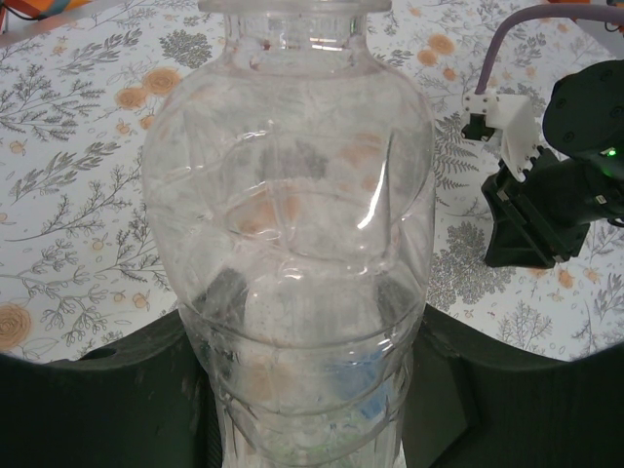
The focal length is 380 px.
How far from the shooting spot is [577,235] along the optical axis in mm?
332

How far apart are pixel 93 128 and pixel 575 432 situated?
1.508 feet

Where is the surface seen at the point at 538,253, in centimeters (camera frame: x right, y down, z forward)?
(20.9, 1.7, 34.4)

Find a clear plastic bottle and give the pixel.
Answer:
(293, 195)

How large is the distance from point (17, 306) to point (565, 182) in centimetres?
46.9

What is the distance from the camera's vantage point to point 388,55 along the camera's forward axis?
516 mm

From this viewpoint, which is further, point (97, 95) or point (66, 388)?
point (97, 95)

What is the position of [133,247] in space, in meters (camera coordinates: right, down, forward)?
(-0.167, 0.012, 0.362)

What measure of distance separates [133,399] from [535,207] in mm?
340

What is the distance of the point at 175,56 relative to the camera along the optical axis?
0.453 meters

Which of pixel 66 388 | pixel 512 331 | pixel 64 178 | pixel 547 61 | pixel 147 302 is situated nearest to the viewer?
pixel 66 388

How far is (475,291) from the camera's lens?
0.411m

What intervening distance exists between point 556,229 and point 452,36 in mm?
374

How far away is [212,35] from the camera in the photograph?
47.5 centimetres

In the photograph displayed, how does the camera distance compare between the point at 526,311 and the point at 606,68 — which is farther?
the point at 526,311

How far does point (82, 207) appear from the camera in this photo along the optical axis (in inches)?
14.43

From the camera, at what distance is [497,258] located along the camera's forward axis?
392mm

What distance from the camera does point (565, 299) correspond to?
1.404 ft
